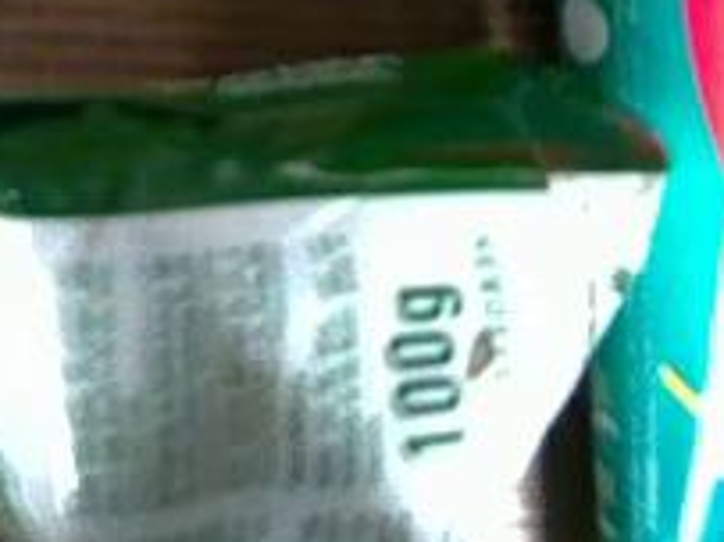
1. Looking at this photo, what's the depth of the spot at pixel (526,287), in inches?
~3.1 in
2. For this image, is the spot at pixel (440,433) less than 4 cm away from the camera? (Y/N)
N
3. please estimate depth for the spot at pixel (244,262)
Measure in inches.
~2.8 in
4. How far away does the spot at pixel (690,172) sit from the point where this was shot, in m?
~0.100 m
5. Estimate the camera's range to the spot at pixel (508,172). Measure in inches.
~3.0 in
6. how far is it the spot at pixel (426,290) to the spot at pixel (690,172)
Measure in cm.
~3.4 cm
